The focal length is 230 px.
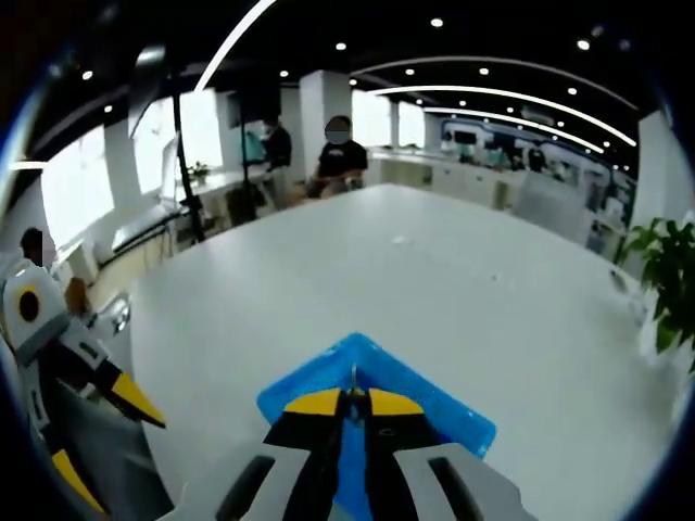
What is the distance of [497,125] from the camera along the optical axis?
3632 mm

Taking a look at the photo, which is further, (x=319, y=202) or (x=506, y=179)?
(x=506, y=179)

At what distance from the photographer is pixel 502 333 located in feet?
0.91

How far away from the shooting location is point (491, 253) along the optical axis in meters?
0.48

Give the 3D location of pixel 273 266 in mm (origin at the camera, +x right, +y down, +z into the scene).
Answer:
(-159, -25, 452)

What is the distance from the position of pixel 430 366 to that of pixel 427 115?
6.89m

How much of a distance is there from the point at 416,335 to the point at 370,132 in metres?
5.46

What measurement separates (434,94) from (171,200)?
6127 mm

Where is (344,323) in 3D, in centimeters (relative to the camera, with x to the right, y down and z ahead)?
(-0.9, 6.3, 31.4)

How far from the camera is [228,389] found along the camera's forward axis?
22.1cm

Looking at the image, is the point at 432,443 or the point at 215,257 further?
the point at 215,257

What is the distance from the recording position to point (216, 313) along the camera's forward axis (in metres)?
0.33

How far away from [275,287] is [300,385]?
9.16 inches

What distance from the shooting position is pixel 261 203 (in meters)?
2.04

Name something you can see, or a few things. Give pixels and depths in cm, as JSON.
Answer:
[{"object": "container", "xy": [445, 418], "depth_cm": 16.5}]

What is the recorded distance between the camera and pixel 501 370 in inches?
8.94

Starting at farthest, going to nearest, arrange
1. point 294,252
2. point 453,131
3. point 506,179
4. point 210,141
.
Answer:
1. point 453,131
2. point 210,141
3. point 506,179
4. point 294,252

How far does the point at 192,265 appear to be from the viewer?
47.4cm
